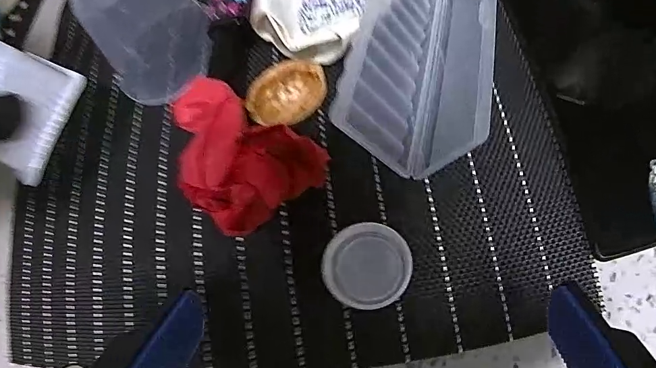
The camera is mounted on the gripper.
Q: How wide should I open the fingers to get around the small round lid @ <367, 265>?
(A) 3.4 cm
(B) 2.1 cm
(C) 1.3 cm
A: A
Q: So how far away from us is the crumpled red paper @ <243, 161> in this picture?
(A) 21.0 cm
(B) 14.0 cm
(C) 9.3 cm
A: B
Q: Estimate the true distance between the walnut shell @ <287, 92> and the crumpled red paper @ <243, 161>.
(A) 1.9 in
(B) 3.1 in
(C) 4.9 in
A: A
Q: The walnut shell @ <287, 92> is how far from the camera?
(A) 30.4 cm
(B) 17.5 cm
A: B
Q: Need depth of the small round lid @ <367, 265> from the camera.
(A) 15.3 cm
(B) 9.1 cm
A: A
